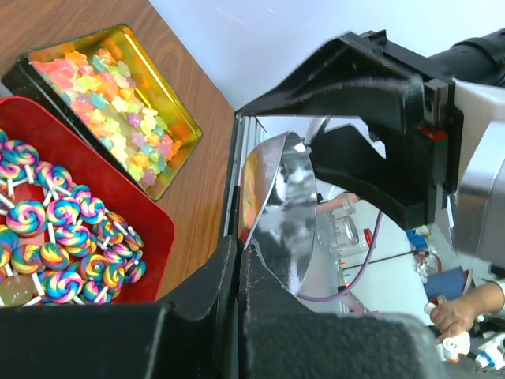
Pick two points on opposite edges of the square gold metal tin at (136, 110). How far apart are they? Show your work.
True size ≈ 19.8 cm
Opposite edges: (52, 46), (191, 151)
Size in the image = √((191 − 52)² + (151 − 46)²) = 174 px
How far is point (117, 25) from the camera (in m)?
0.363
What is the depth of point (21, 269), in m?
0.229
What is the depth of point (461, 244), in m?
0.118
